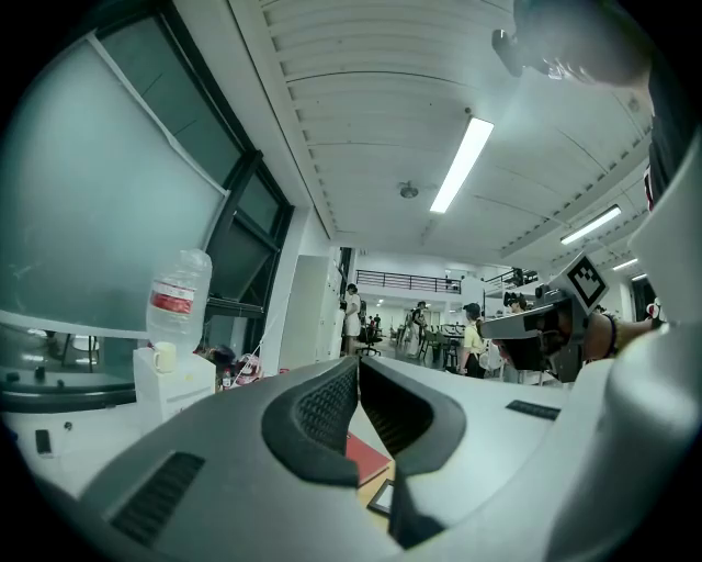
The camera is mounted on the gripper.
The real-world distance between pixel (454, 294) and pixel (314, 136) is approximately 489 centimetres.
From the lens, pixel (415, 265) is about 455 centimetres away.
Weighing pixel (224, 263) against pixel (323, 257) for camera distance, the nearer is pixel (224, 263).
